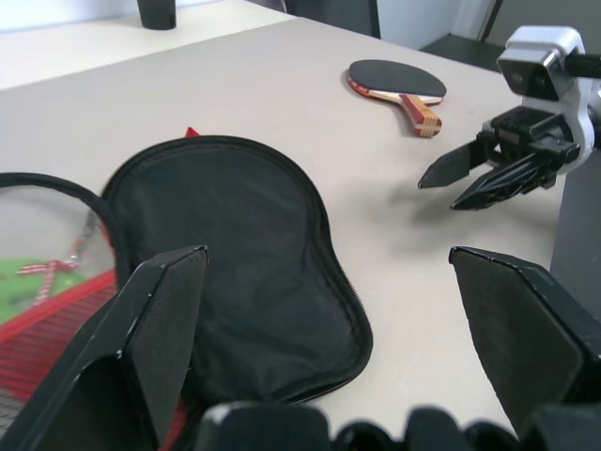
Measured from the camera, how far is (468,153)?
0.302 metres

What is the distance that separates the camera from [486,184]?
0.853ft

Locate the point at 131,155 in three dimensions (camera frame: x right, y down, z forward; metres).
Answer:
(-0.167, -0.073, 0.365)

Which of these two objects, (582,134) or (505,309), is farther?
(582,134)

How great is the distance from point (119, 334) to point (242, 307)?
0.177 m

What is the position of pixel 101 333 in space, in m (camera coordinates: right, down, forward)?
(-0.033, 0.017, 0.061)

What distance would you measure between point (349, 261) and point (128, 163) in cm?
21.2

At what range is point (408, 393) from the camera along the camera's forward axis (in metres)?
0.219

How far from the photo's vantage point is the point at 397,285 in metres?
0.280

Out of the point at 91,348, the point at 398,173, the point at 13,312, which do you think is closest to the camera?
the point at 91,348

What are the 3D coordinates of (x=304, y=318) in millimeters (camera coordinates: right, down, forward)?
(3, 57, 235)

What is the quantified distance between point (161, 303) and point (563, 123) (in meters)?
0.316

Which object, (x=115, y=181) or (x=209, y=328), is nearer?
(x=209, y=328)

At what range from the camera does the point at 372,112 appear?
49.4 cm

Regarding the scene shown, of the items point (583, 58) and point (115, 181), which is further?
point (115, 181)

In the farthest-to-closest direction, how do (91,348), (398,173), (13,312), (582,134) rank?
(398,173), (582,134), (13,312), (91,348)

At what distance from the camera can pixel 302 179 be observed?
0.339 metres

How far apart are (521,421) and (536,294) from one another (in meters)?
0.026

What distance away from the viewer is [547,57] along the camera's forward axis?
0.246 metres

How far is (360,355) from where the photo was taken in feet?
0.727

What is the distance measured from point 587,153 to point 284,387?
275mm

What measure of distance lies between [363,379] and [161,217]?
18.8 cm

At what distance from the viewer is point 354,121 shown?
46.7 cm
